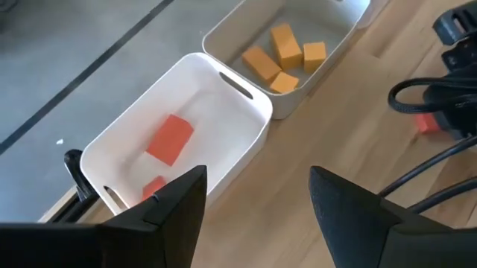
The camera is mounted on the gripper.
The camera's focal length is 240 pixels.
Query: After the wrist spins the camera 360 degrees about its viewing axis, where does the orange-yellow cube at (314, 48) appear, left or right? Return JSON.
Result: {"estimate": "right"}
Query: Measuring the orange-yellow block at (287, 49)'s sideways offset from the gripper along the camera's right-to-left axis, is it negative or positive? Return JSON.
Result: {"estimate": "negative"}
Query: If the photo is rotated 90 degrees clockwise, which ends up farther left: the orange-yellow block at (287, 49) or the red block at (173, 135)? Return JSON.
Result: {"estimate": "the red block"}
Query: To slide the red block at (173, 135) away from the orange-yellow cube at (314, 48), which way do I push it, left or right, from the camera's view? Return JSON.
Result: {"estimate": "left"}
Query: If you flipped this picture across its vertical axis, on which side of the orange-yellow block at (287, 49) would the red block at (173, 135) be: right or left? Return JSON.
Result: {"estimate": "right"}
